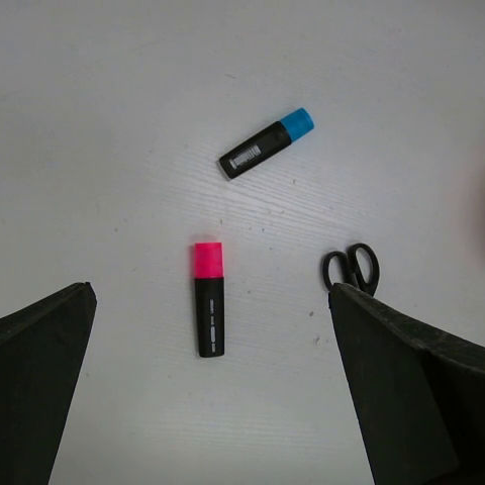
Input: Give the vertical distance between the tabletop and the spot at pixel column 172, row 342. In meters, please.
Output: It's 0.000 metres up.
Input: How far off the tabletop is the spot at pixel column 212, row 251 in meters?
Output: Its height is 0.016 metres.
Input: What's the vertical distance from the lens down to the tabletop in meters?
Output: It's 0.363 metres up.
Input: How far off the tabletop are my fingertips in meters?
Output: The drop is 0.217 metres.
